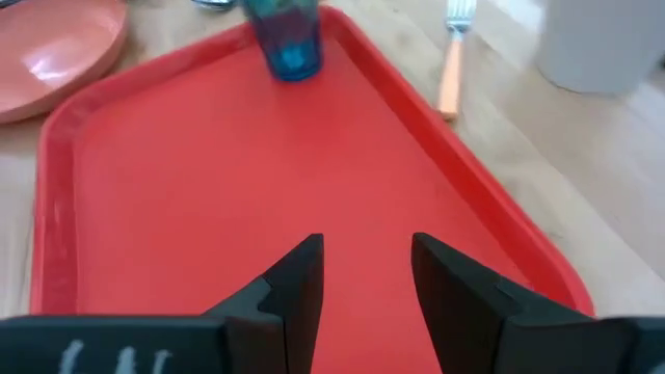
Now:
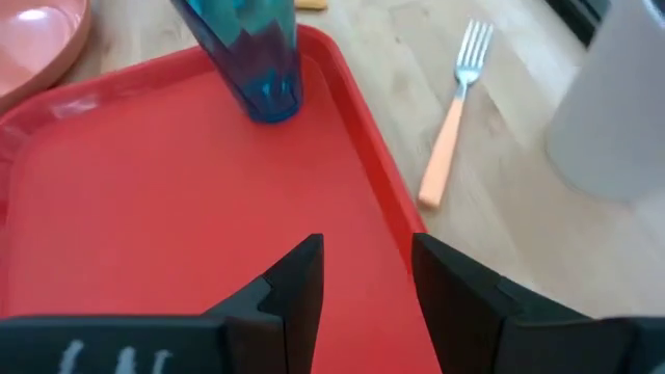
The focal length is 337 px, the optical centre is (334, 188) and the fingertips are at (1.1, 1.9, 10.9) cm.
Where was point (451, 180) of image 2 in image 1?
[463, 100]
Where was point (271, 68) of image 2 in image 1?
[297, 34]
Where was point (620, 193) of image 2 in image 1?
[610, 87]
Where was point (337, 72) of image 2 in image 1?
[352, 36]
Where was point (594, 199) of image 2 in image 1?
[589, 98]
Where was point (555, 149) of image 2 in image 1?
[546, 63]
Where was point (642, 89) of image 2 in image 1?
out of view
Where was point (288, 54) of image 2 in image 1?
[311, 23]
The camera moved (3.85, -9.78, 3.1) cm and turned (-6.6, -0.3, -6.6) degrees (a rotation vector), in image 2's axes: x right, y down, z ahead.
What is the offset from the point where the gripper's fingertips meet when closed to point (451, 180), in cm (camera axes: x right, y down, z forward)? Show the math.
In image 1: (463, 100)
Lens distortion: small
Corrected for the turn = (463, 100) rotated by (6.6, 0.3, 6.6) degrees = (482, 73)
Disparity in y = 73 - 180 = -107 px
Pixels from centre = 73 - 188 = -115 px
Depth = (focal length · move down - pixels from centre · move ahead) / disparity = (337 · (-9.78) - (-115) · 3.1) / (-107) = (-3295.86 - (-356.5)) / (-107) = -2939.36 / (-107) = 27.5 cm
Right of the camera = (x - centre x) · depth / focal length = (451 - 334) · 27.5 / 337 = 9.5 cm
Down from the camera = (y - centre y) · depth / focal length = (180 - 188) · 27.5 / 337 = -0.7 cm
Offset = (right, down, depth) - fingertips = (9.5, -0.7, 27.5) - (1.1, 1.9, 10.9) = (8.4, -2.6, 16.6) cm
Is that point where the fingertips would close? no
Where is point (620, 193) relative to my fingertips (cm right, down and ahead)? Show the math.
In image 1: (610, 87)
Lens distortion: small
Corrected for the turn = (610, 87) rotated by (6.6, 0.3, 6.6) degrees = (636, 77)
Disparity in y = 77 - 193 = -116 px
Pixels from centre = 77 - 188 = -111 px
Depth = (focal length · move down - pixels from centre · move ahead) / disparity = (337 · (-9.78) - (-111) · 3.1) / (-116) = (-3295.86 - (-344.1)) / (-116) = -2951.76 / (-116) = 25.4 cm
Right of the camera ≈ 21.9 cm
Down from the camera ≈ 0.4 cm
Offset = (right, down, depth) - fingertips = (21.9, 0.4, 25.4) - (1.1, 1.9, 10.9) = (20.8, -1.5, 14.5) cm
Is that point where the fingertips would close? no
